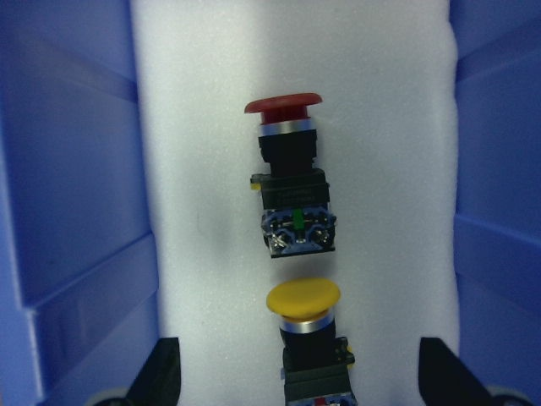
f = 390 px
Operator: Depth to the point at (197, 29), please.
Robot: ~209mm
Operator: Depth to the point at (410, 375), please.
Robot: ~230mm
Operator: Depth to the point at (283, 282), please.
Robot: ~225mm
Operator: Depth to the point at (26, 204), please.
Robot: ~121mm
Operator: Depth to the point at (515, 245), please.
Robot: ~164mm
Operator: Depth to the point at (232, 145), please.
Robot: ~216mm
